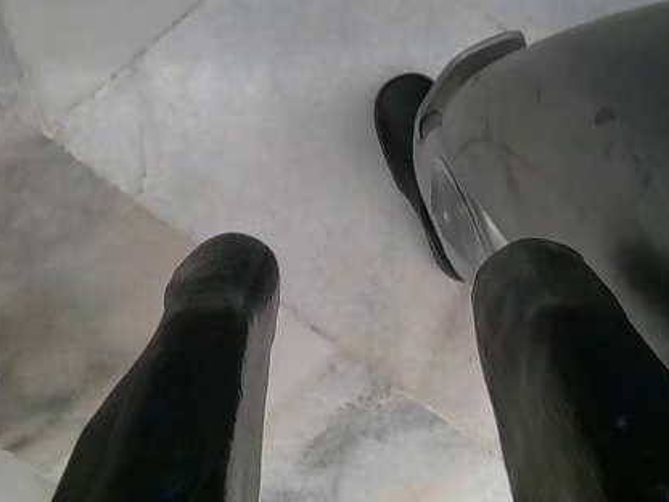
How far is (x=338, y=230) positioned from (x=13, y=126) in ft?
1.020

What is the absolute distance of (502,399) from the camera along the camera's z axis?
90mm

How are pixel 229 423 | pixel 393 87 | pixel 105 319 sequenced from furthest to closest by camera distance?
pixel 105 319, pixel 393 87, pixel 229 423

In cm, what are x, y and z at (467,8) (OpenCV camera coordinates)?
(11.3, -20.7, 54.4)

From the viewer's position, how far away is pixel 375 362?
62.0 centimetres

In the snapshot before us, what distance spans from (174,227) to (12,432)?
0.919 feet

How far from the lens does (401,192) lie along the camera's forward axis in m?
0.581

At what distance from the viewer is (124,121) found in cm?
57.1

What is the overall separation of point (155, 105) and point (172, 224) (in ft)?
0.357

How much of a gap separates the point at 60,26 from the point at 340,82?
0.822 ft

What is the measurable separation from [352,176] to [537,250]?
489 millimetres

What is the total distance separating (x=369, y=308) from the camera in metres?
0.607

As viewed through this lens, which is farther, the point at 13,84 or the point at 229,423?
the point at 13,84

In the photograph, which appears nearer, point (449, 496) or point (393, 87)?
point (393, 87)

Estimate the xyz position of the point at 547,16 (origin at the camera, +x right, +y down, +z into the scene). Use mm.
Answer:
(182, -200, 544)

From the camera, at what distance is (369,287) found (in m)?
0.603

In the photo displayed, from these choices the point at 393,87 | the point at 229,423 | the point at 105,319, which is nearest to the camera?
the point at 229,423

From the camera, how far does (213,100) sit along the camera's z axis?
0.566m

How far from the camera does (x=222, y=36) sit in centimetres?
55.3

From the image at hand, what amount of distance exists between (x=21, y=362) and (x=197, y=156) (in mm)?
275

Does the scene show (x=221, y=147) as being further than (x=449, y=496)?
No

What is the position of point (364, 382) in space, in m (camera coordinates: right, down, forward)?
(0.029, 0.128, 0.626)

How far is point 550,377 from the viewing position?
0.072 meters
